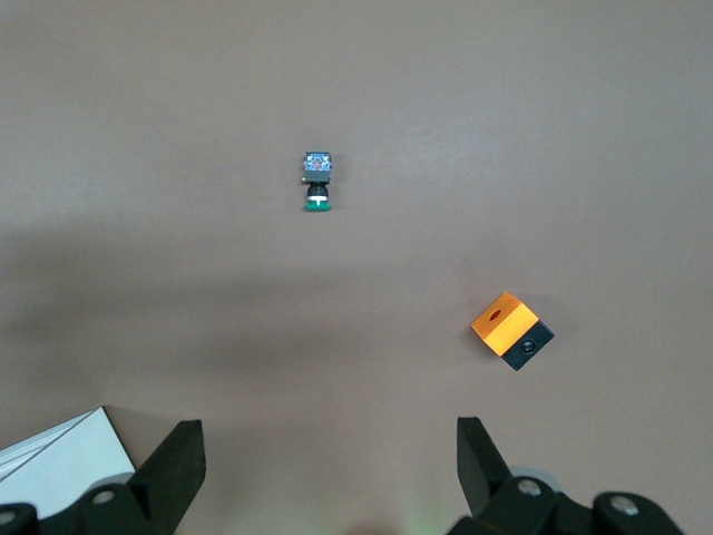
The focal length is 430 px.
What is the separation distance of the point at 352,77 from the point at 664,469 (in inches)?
30.04

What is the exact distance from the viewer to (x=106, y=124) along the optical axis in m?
0.612

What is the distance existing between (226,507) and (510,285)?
0.578m

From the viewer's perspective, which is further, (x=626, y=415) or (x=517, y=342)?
(x=626, y=415)

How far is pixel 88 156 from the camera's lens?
620 mm

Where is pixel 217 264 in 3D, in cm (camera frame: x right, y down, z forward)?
(-21.0, -0.7, 64.0)

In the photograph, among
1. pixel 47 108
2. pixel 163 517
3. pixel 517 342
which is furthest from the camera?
pixel 47 108

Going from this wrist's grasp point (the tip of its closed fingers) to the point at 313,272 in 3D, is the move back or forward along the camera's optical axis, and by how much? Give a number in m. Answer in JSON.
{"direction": "forward", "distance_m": 0.475}

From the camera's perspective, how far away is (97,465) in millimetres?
616

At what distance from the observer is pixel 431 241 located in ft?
2.054

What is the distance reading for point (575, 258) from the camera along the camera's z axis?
62.4 centimetres

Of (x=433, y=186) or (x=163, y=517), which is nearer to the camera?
(x=163, y=517)

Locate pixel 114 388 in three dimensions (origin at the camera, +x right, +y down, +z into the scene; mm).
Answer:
(-387, 188, 674)

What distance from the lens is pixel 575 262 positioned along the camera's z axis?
2.049 ft

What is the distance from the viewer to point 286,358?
660 millimetres

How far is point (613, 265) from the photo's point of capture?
2.047 ft

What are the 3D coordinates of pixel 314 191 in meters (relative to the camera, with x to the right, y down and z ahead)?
(-0.062, -0.108, 0.596)

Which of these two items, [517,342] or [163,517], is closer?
[163,517]

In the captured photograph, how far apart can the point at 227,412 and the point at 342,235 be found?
33.4 centimetres

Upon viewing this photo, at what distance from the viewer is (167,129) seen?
61.1cm

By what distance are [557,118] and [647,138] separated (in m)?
0.130

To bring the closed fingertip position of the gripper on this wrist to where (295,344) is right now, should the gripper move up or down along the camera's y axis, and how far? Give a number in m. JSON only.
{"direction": "down", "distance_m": 0.055}

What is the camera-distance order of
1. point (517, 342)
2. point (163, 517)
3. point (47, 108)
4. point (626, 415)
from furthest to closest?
point (626, 415) > point (47, 108) > point (517, 342) > point (163, 517)

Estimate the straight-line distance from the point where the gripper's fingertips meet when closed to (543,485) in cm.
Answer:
8.2

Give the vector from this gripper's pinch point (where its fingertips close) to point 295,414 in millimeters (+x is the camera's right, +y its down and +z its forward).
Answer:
(-89, 167, 510)

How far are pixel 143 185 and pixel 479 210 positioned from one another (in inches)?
19.23

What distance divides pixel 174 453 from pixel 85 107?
0.648m
